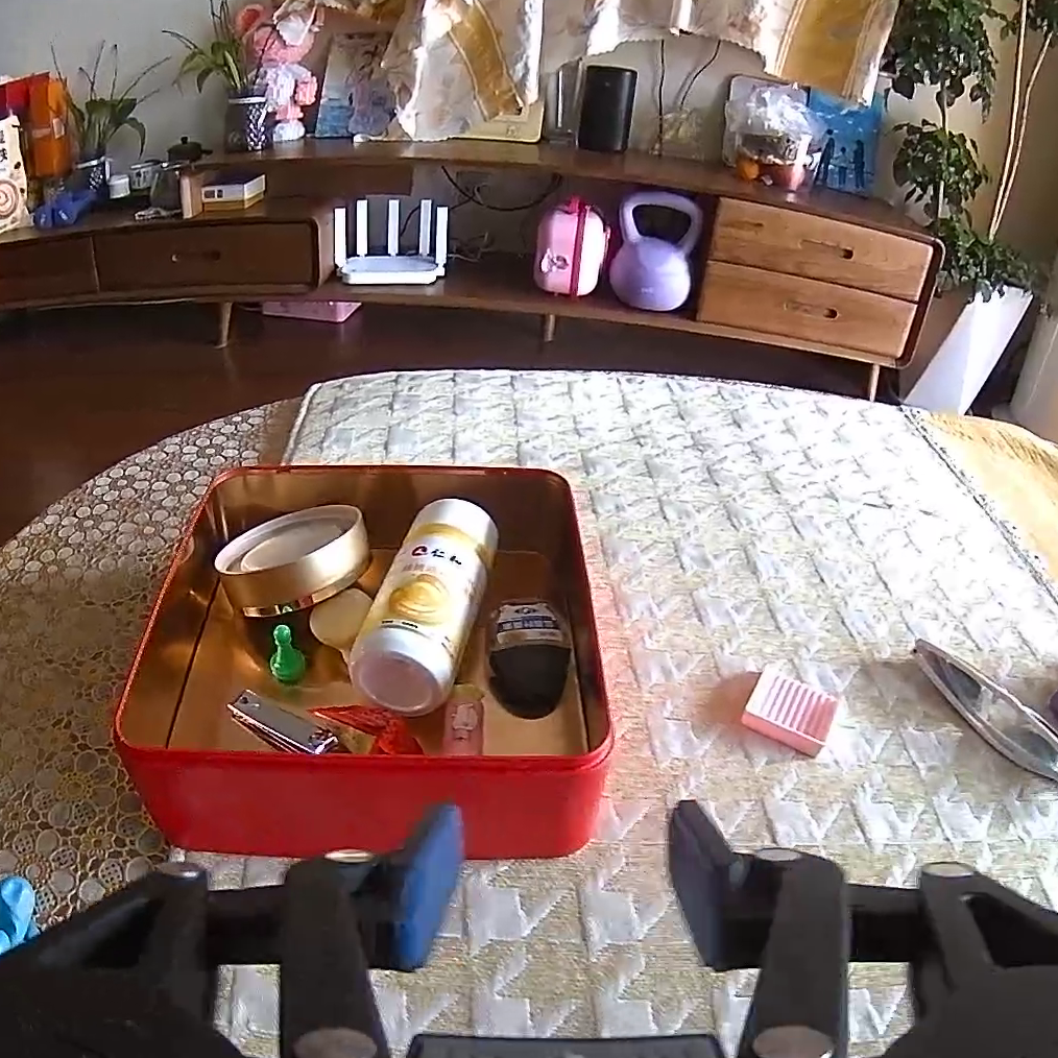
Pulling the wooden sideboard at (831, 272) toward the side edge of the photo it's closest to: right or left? Right
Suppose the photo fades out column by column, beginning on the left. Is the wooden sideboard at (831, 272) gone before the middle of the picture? No
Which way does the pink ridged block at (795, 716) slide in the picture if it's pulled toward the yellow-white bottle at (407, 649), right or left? Left
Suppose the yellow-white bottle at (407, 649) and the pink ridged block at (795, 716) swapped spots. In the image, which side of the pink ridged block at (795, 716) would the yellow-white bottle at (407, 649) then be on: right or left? Right
